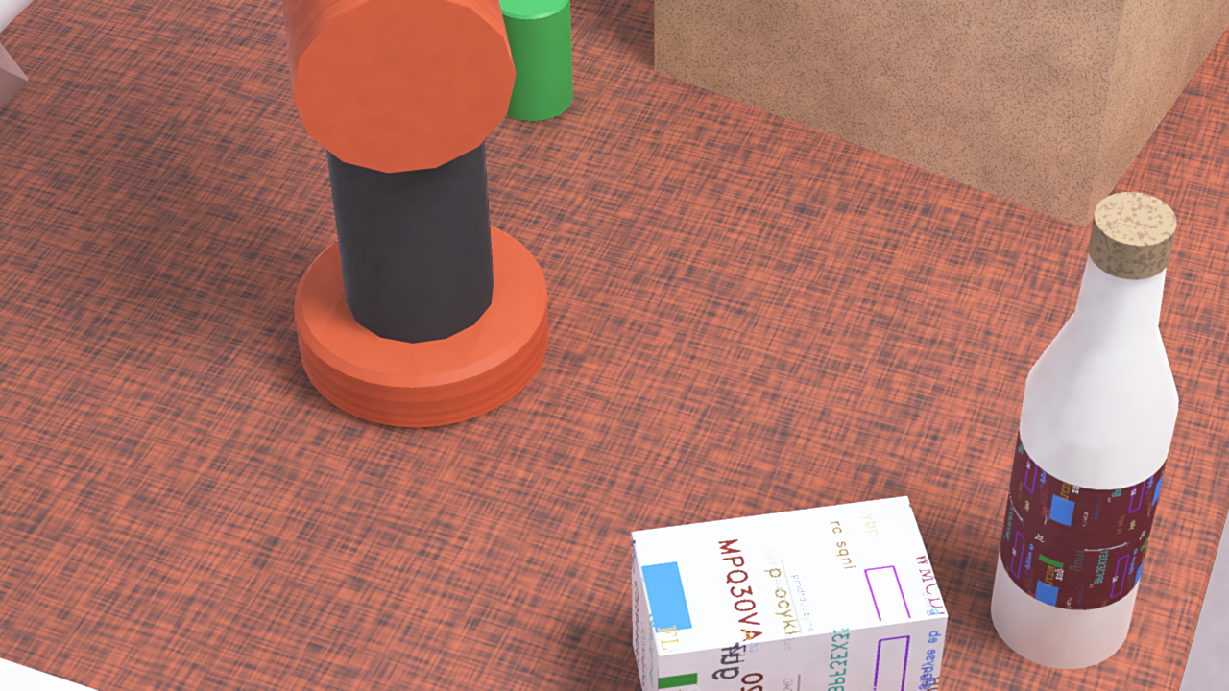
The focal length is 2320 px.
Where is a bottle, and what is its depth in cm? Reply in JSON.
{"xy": [1091, 451], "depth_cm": 90.1}
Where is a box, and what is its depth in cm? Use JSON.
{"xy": [788, 603], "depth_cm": 92.6}
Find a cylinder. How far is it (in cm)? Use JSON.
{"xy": [540, 57], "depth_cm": 123.5}
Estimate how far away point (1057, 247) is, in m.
1.188
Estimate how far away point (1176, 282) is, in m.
1.168
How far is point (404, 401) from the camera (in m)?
1.085
